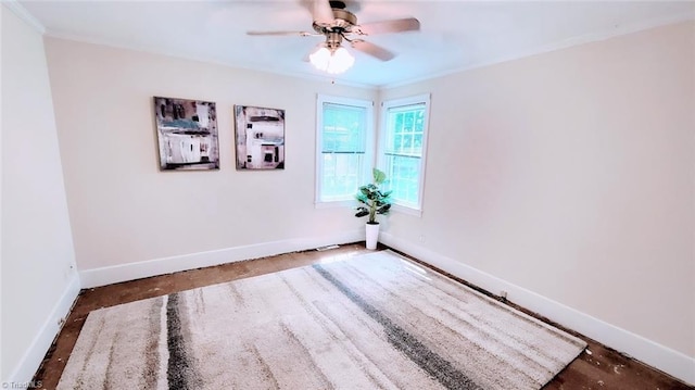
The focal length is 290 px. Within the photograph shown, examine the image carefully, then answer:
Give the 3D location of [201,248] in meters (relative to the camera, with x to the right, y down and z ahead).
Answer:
(-1.75, 0.64, 3.47)

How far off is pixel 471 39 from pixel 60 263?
13.0ft

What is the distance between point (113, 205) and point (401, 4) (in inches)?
126

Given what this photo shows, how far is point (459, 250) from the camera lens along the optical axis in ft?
11.2

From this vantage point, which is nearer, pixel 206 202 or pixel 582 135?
pixel 582 135

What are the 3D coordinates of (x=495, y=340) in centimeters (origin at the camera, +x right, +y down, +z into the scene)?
(118, 115, 230)

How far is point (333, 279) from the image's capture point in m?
3.26

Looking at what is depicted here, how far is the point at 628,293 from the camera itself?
2.19 m

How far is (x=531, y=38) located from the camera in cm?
235

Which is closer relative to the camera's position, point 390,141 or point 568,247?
point 568,247

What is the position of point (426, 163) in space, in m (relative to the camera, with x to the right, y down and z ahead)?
(1.02, -0.41, 3.75)

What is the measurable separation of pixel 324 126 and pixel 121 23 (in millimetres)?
2348

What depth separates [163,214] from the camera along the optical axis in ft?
10.5

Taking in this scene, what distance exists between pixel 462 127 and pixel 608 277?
1.89 metres

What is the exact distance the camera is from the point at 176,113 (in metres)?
3.04

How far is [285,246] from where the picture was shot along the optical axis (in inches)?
158

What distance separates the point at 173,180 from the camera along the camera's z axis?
3.18 meters

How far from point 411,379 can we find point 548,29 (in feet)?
8.82

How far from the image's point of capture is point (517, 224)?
9.36ft

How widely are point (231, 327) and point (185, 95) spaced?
7.87ft

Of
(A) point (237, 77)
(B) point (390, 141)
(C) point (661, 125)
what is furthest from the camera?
(B) point (390, 141)

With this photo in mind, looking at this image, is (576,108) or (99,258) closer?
(576,108)

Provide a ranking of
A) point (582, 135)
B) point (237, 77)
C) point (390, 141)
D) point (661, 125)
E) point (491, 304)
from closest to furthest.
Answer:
point (661, 125) → point (582, 135) → point (491, 304) → point (237, 77) → point (390, 141)
